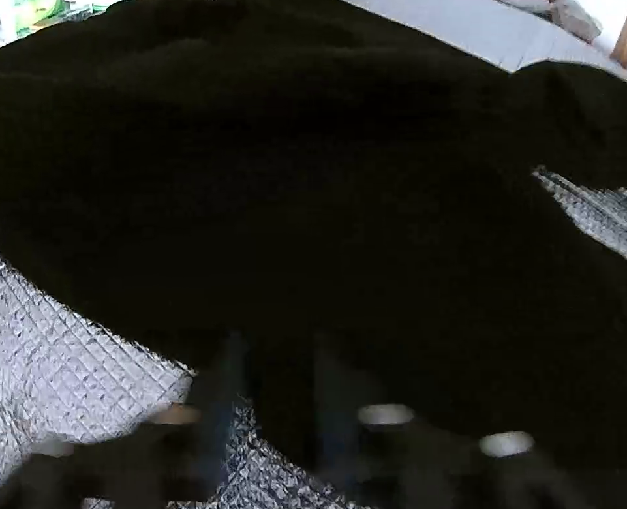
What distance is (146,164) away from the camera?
168 millimetres

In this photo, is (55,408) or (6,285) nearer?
(55,408)

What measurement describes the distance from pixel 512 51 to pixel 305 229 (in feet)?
1.014

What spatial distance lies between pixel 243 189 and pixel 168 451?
12.0cm

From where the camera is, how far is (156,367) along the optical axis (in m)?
0.125

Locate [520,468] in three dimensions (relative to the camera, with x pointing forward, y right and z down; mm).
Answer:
(59, 39, 40)

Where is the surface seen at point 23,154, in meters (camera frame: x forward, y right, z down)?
(0.158, -0.145, -0.049)

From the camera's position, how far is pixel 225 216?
0.522 ft

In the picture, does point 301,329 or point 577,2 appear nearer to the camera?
point 301,329

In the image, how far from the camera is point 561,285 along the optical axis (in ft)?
0.487

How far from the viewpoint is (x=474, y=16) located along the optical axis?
0.363 m

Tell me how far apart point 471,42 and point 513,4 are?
2.922ft

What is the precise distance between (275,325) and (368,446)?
0.221 ft

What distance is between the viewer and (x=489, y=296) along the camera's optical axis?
15.1 cm

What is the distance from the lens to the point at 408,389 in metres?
0.121

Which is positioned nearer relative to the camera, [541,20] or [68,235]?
[68,235]

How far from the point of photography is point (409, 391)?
0.396 ft
